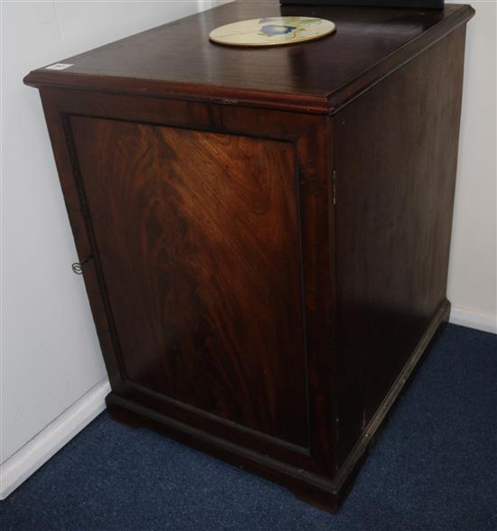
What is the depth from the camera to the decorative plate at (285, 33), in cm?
118.6
